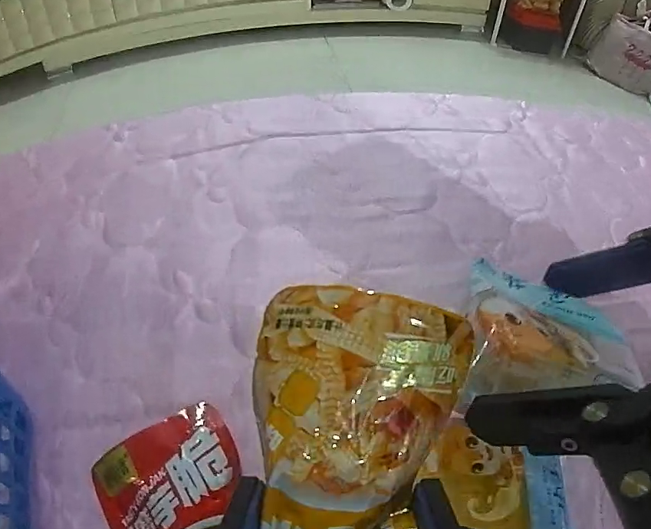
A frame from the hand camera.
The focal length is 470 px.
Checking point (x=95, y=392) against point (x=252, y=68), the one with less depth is point (x=95, y=392).
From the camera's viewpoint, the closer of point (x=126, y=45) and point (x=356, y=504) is point (x=356, y=504).
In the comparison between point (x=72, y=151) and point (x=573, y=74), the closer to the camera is point (x=72, y=151).
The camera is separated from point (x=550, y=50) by one hundred forty centimetres.
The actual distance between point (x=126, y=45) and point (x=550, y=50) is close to one hundred thirty-six centimetres.
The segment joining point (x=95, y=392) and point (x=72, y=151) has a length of eighteen centimetres.
